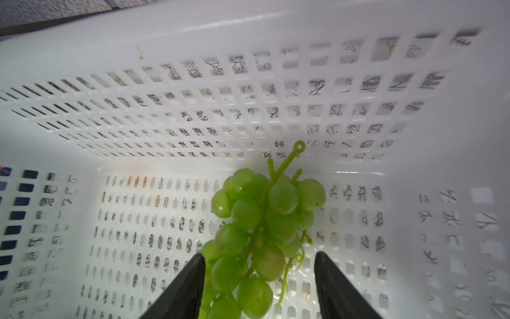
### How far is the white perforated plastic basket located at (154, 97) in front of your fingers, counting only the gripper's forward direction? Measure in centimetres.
4 cm ahead.

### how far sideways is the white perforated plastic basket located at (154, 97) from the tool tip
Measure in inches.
Something like 2 in to the left.

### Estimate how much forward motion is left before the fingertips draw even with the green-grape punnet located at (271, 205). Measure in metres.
About 0.02 m along the axis.

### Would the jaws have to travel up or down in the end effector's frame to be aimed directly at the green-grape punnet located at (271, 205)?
Go up.

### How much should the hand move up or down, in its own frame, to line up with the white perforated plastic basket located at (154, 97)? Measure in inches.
You'd move 3 in up.

